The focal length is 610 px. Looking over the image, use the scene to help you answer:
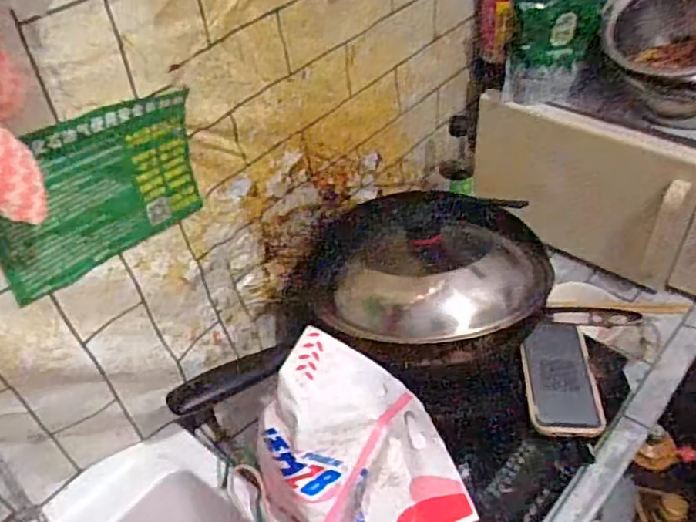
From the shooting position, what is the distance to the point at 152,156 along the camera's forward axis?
0.583 meters

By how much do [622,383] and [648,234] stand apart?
0.749 ft

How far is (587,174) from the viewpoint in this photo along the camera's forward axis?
0.917 m

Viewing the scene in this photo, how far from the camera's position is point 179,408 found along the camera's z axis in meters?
0.584

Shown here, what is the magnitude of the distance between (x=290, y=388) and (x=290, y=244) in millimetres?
275

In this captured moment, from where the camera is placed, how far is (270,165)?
71.5cm

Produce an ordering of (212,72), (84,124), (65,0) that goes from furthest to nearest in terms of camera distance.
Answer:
(212,72) > (84,124) > (65,0)

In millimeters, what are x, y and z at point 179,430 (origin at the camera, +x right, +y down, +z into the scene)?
(-208, 208, 743)

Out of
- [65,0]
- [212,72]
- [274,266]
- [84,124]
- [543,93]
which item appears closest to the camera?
[65,0]

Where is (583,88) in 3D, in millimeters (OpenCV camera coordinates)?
(355, -261, 919)

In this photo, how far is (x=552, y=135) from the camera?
935mm

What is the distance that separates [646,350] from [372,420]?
48.7 centimetres

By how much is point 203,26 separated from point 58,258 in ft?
0.838

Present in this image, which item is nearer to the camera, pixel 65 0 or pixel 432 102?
pixel 65 0

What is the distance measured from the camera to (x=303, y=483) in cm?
57.8

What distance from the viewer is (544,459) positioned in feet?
2.257

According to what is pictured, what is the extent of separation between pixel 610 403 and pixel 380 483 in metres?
0.371

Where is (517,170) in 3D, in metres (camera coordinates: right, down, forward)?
(0.274, -0.146, 0.986)

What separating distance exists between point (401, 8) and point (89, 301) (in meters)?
0.533

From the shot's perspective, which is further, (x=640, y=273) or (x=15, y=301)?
(x=640, y=273)

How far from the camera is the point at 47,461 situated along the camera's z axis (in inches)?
25.55

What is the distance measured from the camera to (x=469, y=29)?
93.1 centimetres
